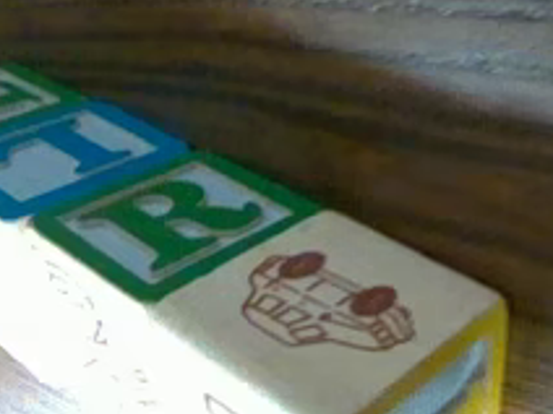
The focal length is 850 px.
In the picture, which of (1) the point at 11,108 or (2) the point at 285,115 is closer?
(2) the point at 285,115

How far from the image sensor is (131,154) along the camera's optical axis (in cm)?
14.0

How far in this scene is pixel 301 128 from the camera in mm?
120

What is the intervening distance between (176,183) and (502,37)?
0.059m

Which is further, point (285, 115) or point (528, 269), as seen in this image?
point (285, 115)

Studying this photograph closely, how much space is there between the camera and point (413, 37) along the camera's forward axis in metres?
0.097

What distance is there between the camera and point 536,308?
0.099 m

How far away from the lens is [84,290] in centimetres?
11.3

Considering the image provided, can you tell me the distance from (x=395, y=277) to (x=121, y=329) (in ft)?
0.109

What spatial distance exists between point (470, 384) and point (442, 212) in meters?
0.021

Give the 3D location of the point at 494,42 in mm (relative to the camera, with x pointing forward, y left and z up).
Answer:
(88, -23, 18)

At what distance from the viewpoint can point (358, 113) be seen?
0.110m

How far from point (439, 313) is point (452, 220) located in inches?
0.51

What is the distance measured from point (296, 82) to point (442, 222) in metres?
0.028

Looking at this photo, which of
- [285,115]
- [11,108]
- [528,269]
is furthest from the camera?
[11,108]

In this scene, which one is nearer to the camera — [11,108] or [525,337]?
[525,337]

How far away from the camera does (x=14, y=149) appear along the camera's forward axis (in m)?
0.143

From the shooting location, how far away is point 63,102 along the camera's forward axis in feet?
0.525

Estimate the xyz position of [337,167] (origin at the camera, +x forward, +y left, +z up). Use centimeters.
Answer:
(11.8, -0.9, 0.5)

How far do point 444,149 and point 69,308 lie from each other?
5.3 cm

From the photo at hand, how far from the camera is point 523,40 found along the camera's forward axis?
8.5 centimetres

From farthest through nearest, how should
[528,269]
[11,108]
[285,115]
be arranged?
[11,108]
[285,115]
[528,269]

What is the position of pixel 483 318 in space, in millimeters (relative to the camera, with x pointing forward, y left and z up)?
(98, -24, -13)
